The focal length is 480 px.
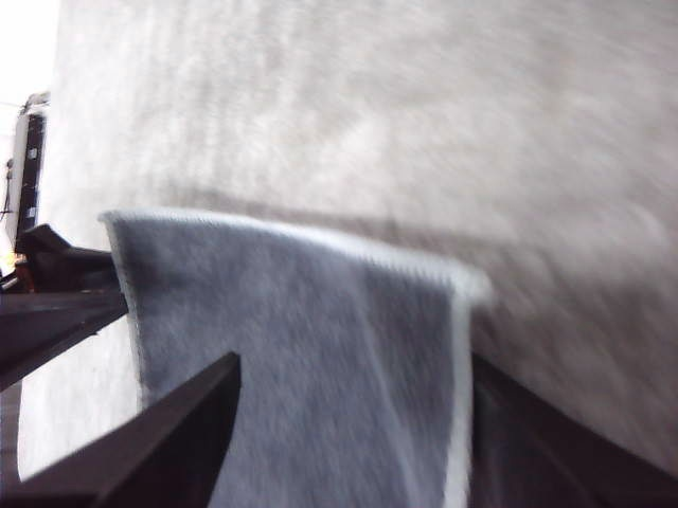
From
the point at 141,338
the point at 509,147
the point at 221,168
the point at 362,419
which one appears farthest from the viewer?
the point at 141,338

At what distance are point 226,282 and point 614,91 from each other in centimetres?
17.4

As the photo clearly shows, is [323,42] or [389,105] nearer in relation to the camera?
[389,105]

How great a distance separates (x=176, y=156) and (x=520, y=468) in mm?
275

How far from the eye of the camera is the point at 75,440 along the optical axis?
0.46 metres

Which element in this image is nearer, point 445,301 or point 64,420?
point 445,301

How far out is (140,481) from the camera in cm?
7.5

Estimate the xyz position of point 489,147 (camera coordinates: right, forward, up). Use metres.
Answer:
(0.037, 0.124, 0.027)

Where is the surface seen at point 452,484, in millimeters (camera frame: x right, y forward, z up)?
(26, 122, -59)

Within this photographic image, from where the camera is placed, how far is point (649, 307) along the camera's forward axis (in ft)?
0.31

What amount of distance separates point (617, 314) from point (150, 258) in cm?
23.7

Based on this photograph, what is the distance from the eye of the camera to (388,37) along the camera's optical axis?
0.517 ft

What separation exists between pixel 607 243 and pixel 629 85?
0.109ft

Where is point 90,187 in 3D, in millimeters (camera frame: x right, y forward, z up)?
(-257, 481, 65)

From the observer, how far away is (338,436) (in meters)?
0.16

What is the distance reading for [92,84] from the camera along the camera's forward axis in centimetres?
51.1

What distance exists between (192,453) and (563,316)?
83mm

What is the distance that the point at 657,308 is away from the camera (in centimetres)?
9.3

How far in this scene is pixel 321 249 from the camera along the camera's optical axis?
0.567 ft

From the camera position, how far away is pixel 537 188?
113 mm

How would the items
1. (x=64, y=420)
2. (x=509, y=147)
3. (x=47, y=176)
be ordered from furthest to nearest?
(x=47, y=176) → (x=64, y=420) → (x=509, y=147)

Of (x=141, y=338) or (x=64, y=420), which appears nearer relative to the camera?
(x=141, y=338)

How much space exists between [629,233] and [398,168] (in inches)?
2.76
